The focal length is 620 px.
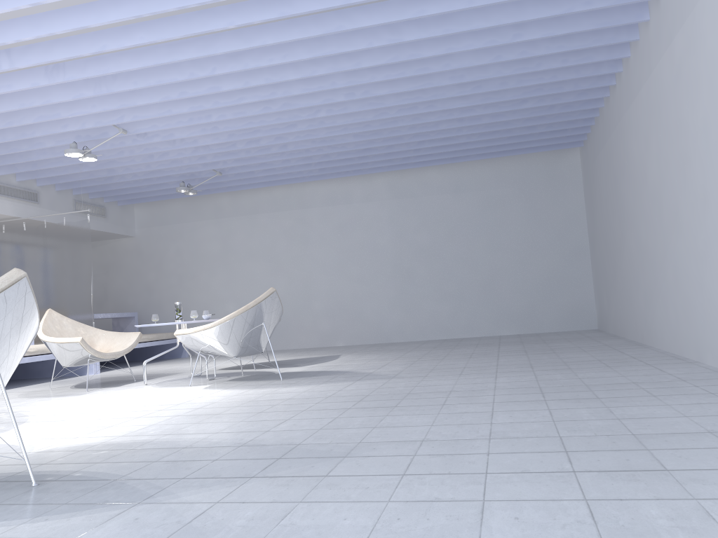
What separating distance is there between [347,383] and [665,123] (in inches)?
114

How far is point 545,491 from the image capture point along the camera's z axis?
1643mm

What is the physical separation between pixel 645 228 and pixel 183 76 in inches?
158

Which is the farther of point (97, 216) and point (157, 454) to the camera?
point (97, 216)

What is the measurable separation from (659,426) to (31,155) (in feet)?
22.5

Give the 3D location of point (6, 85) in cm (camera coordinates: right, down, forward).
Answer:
(-279, -146, 492)

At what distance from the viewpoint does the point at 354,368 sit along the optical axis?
558 cm

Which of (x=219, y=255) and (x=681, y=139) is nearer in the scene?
(x=681, y=139)

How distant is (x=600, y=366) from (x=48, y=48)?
447 cm

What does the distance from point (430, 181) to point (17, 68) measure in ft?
19.2

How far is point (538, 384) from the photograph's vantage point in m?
3.65

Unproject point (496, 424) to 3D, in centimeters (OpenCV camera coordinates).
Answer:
(57, 64, 258)

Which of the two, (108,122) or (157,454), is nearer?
(157,454)

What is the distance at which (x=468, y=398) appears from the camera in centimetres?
331

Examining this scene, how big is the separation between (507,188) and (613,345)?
3576 mm

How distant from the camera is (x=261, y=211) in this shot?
974 cm

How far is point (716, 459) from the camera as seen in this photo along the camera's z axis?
1.81m

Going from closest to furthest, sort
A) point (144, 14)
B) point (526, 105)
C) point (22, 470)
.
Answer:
1. point (22, 470)
2. point (144, 14)
3. point (526, 105)

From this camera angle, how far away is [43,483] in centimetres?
216

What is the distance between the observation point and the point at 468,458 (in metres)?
2.05

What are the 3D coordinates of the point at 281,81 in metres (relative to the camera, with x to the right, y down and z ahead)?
(-0.64, -1.56, 5.16)

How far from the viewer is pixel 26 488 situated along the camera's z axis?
2.11 meters

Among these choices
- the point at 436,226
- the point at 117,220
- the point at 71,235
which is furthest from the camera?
the point at 117,220
